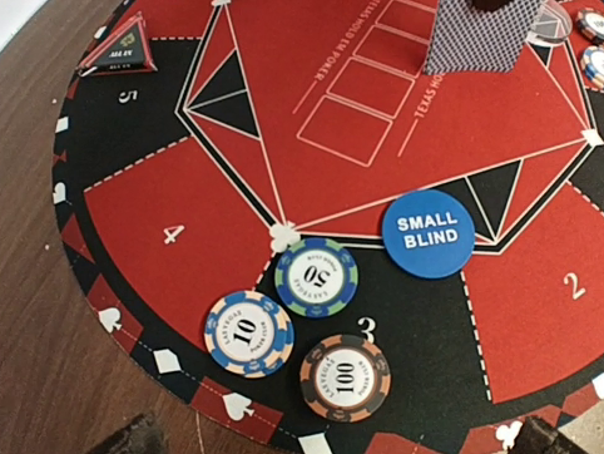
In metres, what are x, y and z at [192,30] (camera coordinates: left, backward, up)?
(0.084, -0.287, 0.146)

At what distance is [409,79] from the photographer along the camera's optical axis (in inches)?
9.87

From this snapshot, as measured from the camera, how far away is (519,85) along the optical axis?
243 millimetres

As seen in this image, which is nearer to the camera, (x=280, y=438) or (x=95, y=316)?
(x=280, y=438)

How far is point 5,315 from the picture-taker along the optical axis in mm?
219

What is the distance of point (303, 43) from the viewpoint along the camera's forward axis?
0.27 m

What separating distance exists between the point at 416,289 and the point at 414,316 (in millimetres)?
14

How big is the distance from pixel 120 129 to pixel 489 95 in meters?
0.24

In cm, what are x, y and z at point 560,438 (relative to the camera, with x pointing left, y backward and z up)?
(-5.6, -7.3, -4.7)

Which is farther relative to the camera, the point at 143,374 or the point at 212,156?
the point at 212,156

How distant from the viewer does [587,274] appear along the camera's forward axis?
0.633 ft

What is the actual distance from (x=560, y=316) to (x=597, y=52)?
0.21 metres

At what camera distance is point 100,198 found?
0.24 metres

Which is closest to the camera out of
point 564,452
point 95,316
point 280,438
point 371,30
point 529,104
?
point 564,452

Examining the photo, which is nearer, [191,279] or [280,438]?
[280,438]

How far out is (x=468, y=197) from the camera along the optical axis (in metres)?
0.22

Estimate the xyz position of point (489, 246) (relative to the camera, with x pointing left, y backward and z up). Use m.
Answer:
(-0.097, -0.205, -0.010)

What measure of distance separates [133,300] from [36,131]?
167mm

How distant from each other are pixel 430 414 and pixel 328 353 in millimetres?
57

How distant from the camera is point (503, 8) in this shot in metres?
0.20

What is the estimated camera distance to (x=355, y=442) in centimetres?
17.6

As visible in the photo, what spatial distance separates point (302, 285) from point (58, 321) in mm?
146

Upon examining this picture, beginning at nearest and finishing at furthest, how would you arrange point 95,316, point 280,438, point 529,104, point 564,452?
1. point 564,452
2. point 280,438
3. point 95,316
4. point 529,104
